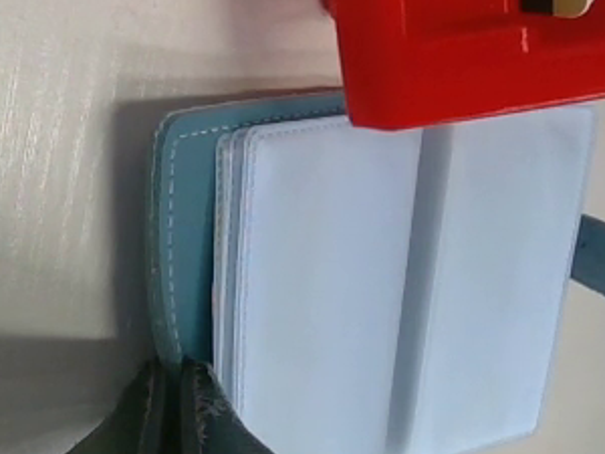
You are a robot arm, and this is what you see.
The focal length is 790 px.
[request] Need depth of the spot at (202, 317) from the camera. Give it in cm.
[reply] Somewhere near 13.4 cm.
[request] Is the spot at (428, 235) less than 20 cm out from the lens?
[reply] Yep
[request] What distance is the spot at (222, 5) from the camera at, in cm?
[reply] The depth is 12.6 cm.
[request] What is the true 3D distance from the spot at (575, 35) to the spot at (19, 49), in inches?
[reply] My estimate is 3.0 in.
